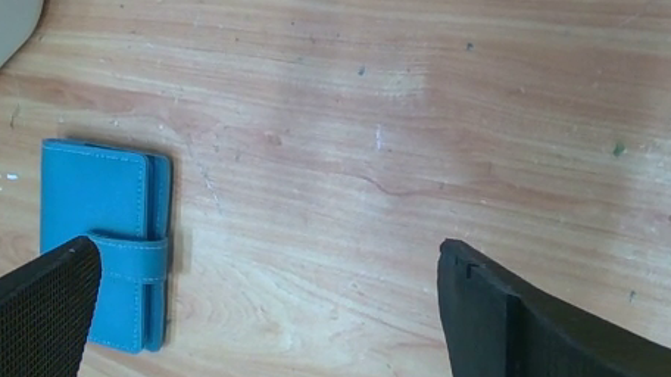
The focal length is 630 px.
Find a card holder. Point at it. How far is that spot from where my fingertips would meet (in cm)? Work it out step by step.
Where the fingertips would meet: at (267, 253), depth ≈ 14.9 cm
Card holder: at (105, 189), depth ≈ 32.0 cm
Ahead = object depth - fingertip depth = 32.0 - 14.9 = 17.1 cm
Right of the fingertips ≈ -8.9 cm
Down from the fingertips ≈ -1.0 cm
Straight-line distance = √(ahead² + right² + down²) = √(17.1² + (-8.9)² + (-1.0)²) = 19.3 cm
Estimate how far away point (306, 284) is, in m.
0.294
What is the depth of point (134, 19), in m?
0.320
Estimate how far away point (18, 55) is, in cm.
36.0
